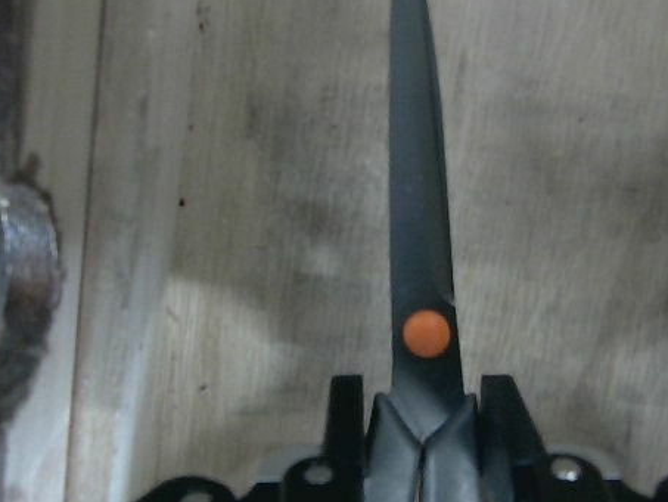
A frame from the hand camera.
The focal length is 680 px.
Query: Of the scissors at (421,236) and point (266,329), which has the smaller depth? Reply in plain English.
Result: Looks like the scissors at (421,236).
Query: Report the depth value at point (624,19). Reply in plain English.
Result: Depth: 157 millimeters.
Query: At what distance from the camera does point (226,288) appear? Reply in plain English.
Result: Maybe 171 millimeters.
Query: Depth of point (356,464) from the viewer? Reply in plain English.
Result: That's 123 millimeters.
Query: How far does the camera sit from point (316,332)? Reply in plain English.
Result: About 174 millimeters from the camera.
